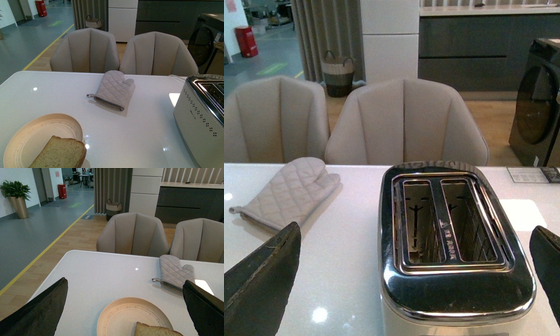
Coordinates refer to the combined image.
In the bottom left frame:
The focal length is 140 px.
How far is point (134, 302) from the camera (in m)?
0.491
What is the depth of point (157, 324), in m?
0.436
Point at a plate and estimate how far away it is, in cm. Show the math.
Location: (122, 316)
Edges: (99, 316), (166, 316)
Size in pixels = 166 - 99 = 67 px
Physical size ~ 20.9 cm
Depth = focal length * physical size / size in pixels = 140 * 20.9 / 67 = 43.7 cm
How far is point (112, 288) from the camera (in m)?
0.586
